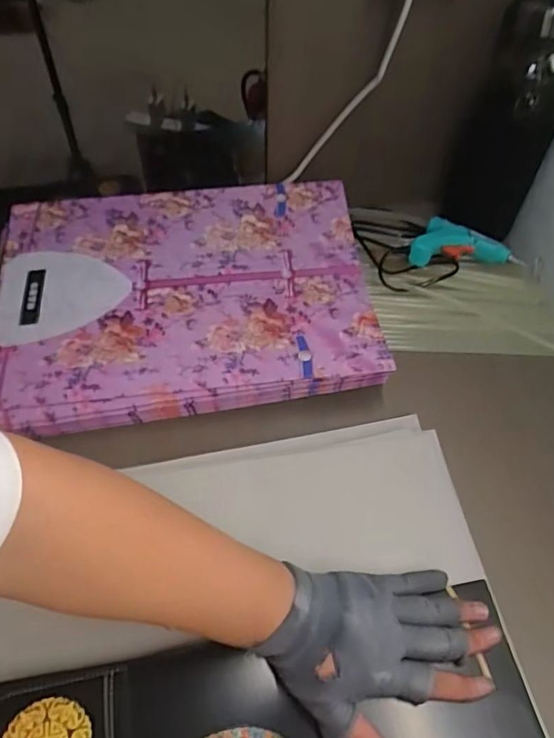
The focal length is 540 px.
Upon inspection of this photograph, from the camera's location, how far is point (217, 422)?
1.726 feet

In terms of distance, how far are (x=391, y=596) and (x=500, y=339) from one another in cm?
32.6

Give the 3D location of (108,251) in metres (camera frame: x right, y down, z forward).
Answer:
(-0.188, -0.131, 0.616)

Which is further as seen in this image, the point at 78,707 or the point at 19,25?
the point at 19,25

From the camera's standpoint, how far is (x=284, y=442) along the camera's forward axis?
505 mm

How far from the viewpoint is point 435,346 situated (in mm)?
595

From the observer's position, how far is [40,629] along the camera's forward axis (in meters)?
0.396

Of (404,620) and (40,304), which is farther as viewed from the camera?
(40,304)

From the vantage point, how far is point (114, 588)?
0.292m

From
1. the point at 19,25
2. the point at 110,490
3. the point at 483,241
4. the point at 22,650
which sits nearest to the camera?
the point at 110,490

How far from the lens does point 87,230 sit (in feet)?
2.091

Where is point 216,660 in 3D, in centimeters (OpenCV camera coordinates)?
(-4.4, 21.3, 39.2)

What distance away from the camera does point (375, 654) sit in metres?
0.374

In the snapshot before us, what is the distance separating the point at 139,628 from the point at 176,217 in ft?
1.441

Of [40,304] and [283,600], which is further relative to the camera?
[40,304]

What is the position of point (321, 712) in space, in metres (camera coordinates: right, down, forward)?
(0.030, 0.231, 0.359)

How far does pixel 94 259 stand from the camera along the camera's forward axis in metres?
0.614

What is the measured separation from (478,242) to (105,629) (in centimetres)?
54.7

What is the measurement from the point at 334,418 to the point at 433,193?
0.339 metres

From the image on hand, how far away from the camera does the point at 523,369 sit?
0.596 m

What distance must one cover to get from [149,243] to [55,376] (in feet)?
0.630

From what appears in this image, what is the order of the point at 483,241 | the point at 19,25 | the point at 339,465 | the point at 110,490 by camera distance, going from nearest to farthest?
the point at 110,490 < the point at 339,465 < the point at 483,241 < the point at 19,25

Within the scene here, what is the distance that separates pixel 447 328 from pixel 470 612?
30.8 cm
